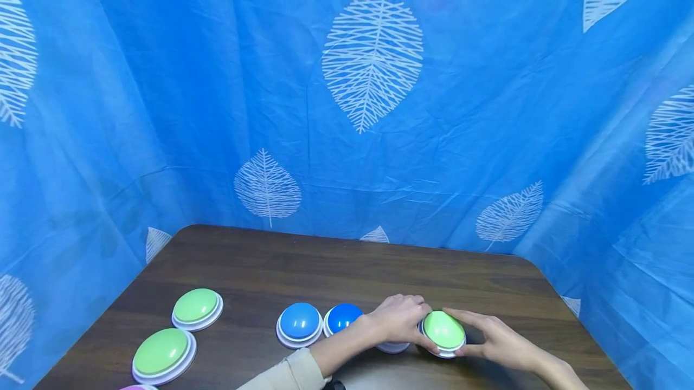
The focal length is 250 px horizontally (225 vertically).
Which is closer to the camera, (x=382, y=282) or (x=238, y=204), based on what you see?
(x=382, y=282)

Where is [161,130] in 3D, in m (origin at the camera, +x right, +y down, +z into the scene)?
(-0.377, -0.148, 0.522)

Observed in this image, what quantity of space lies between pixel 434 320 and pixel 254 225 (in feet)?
1.66

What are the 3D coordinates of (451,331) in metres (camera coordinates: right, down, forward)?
(0.195, 0.278, 0.464)

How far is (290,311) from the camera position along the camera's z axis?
489 mm

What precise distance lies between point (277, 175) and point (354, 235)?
11.41 inches

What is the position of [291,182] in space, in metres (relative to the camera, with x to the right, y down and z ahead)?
(-0.124, -0.033, 0.598)

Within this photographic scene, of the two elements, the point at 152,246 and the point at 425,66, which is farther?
the point at 152,246

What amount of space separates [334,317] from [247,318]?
171 millimetres

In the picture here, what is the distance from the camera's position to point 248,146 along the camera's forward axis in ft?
1.77

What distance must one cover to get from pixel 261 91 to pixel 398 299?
0.50 metres

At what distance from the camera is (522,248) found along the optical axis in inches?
28.73

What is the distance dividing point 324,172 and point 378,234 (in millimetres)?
263

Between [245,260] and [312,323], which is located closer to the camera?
[312,323]

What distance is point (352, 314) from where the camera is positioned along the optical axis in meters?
0.50

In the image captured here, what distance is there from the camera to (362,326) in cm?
41.0

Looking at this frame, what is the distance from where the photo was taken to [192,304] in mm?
475

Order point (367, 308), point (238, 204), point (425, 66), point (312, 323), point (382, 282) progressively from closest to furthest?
point (425, 66), point (312, 323), point (367, 308), point (382, 282), point (238, 204)

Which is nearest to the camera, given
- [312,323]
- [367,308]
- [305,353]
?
[305,353]

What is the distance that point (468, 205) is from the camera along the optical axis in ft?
2.09

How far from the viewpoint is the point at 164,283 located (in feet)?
1.77

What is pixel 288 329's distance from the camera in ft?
1.55

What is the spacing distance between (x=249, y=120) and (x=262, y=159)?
9.3 centimetres
